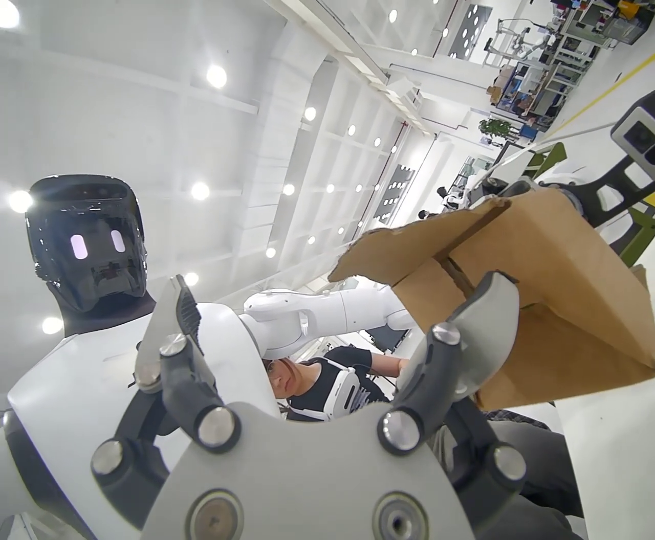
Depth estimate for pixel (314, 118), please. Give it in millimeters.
4934 mm
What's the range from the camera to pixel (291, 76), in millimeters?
4132 mm
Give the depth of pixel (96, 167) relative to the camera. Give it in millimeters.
3294 mm
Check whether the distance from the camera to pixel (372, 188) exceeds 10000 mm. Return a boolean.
false
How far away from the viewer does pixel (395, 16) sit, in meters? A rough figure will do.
4.73 m
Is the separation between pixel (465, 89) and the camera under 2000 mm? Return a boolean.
false
